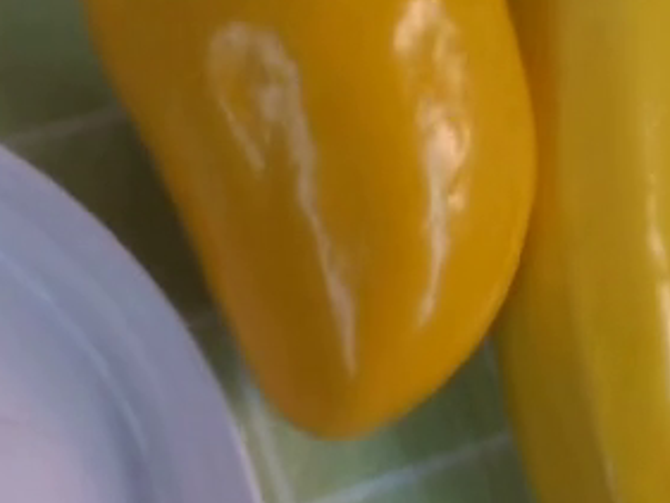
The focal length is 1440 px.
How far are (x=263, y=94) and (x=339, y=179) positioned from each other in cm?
1.7

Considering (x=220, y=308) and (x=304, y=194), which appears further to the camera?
(x=220, y=308)

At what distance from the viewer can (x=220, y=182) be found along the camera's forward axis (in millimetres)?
229

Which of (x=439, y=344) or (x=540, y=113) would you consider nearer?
(x=439, y=344)

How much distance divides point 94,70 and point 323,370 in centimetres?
7.6

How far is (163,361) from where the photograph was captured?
24.2cm

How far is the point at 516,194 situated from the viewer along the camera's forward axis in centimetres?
23.6

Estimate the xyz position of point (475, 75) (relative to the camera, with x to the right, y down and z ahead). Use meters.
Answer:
(0.021, -0.027, 0.229)

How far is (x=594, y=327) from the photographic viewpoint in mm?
252

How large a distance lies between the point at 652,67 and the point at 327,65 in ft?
0.232

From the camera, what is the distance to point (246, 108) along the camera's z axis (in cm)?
22.2

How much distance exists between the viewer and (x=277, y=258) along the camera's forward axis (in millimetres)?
224

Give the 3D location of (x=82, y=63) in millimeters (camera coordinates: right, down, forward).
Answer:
(-46, -35, 262)

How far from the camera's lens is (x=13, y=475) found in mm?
242

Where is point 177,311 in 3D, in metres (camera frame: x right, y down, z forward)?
(-0.028, 0.011, 0.260)

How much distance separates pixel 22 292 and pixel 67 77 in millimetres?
42

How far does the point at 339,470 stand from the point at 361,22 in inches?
3.46

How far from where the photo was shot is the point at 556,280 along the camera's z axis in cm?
25.4

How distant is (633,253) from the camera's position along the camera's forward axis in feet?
0.831

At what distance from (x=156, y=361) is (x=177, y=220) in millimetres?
31
